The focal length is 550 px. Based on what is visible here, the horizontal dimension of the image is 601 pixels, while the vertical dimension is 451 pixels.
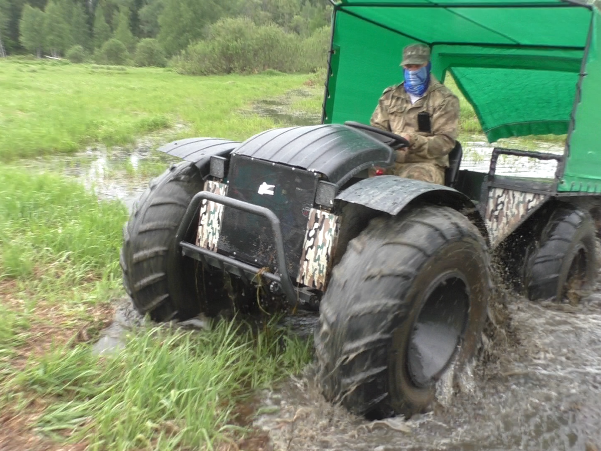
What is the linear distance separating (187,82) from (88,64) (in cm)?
1890

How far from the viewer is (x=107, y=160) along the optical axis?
30.8 feet

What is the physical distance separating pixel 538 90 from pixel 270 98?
65.5ft

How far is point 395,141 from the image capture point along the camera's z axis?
11.1 ft

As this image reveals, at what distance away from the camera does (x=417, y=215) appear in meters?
2.55

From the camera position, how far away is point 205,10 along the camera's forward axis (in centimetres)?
7288

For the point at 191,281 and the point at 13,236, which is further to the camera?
the point at 13,236

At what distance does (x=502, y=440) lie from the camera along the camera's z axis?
271cm

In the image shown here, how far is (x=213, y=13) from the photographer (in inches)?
2925

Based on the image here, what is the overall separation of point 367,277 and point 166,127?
12.1 m

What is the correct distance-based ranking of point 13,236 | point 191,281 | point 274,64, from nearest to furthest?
point 191,281 → point 13,236 → point 274,64

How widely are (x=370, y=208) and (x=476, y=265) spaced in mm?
621

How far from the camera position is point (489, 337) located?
10.4 ft

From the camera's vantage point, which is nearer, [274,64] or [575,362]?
[575,362]

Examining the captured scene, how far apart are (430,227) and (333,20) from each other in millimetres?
2628

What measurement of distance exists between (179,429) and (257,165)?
4.26 ft

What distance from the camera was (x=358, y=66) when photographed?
16.3ft

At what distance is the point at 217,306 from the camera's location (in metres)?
3.38

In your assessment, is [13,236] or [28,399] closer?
[28,399]

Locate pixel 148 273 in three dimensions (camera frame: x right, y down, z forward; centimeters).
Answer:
(-83, 26, 300)

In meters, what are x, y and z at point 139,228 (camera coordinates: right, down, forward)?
(-0.87, 0.01, 2.97)

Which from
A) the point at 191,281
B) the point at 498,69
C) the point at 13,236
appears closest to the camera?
the point at 191,281

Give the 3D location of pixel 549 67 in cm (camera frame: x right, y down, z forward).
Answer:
(231, -146, 502)
